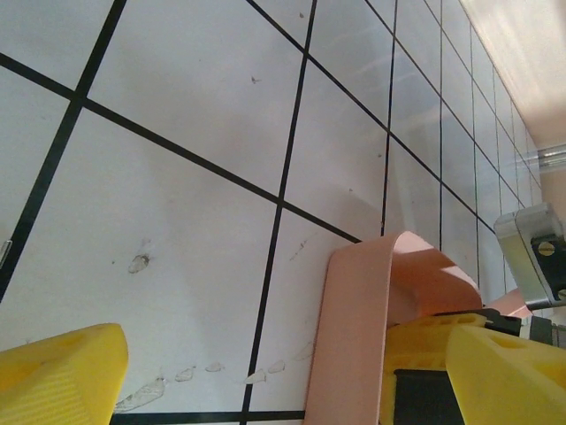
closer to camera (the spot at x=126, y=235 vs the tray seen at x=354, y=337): The spot at x=126, y=235
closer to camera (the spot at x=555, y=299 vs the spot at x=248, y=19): The spot at x=555, y=299
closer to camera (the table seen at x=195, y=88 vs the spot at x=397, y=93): The table seen at x=195, y=88
